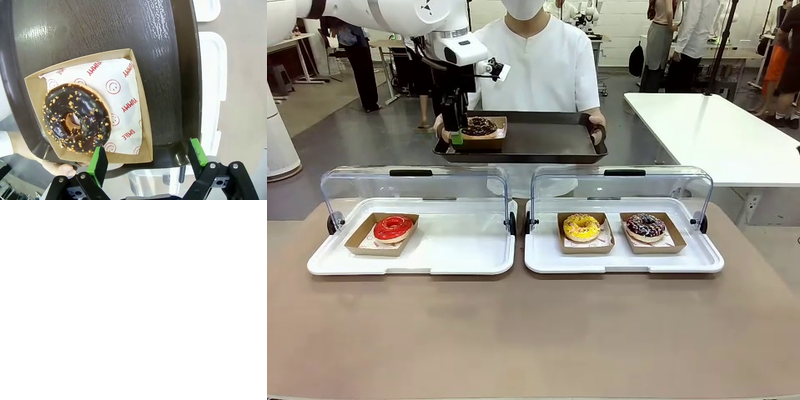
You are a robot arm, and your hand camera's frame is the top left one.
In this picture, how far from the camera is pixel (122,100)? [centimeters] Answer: 15.8
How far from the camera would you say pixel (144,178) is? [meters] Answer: 0.507
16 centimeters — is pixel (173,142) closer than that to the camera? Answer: no
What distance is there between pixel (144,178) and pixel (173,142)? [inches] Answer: 13.7
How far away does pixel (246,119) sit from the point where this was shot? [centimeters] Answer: 38.6
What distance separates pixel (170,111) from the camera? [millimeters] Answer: 216
